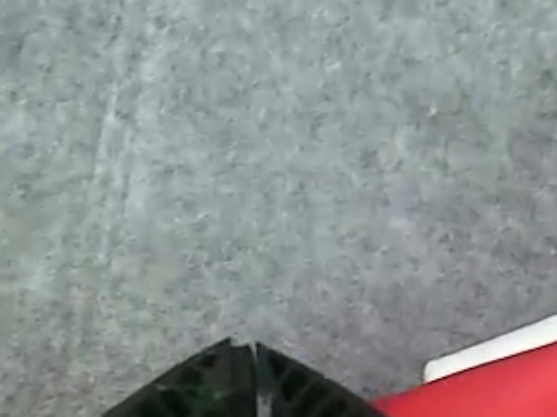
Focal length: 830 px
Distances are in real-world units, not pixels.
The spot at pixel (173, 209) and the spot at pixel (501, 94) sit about 9.7 centimeters from each other.
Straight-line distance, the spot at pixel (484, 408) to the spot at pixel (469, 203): 6.1 centimeters.
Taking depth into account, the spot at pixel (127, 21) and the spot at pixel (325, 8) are 5.1 centimeters apart.
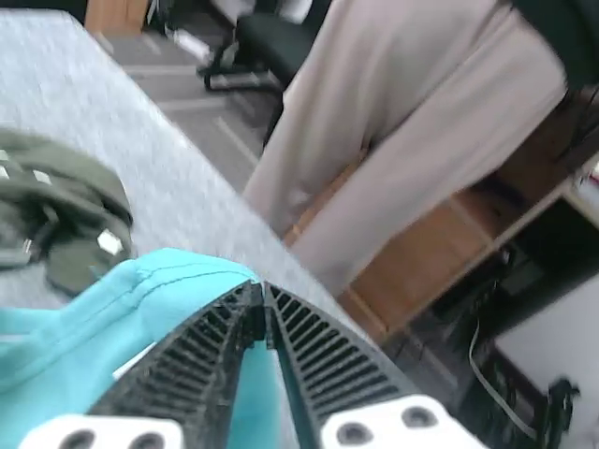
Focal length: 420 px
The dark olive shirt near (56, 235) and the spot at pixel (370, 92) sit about 41.8 centimeters from each other.
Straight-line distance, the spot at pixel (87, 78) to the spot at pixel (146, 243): 20.9 centimeters.
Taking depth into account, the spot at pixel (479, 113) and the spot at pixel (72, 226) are 46.2 centimeters apart.
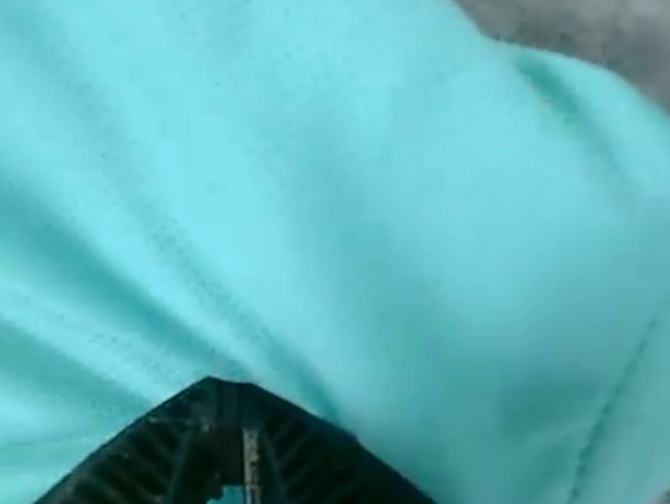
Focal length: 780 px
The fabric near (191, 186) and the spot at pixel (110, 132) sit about 1.3 centimeters from each other.
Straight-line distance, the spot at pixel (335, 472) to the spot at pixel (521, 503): 3.3 centimeters.
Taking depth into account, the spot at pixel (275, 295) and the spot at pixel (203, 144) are 2.4 centimeters apart.
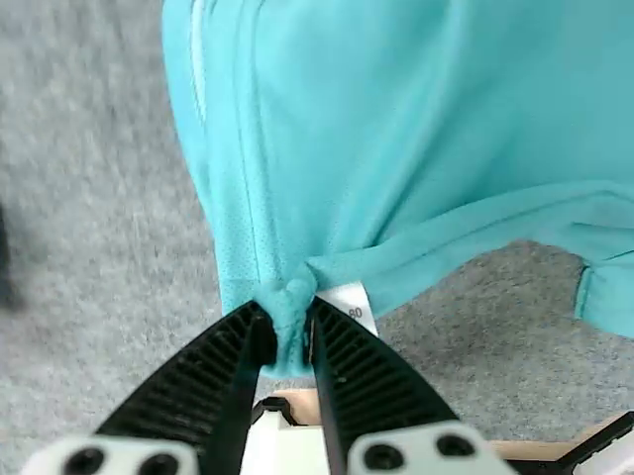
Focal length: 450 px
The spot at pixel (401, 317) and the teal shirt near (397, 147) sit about 10.9 centimeters from each other.
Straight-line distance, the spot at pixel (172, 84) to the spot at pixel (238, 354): 10.8 centimeters.
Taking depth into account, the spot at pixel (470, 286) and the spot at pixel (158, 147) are 16.3 centimeters apart.
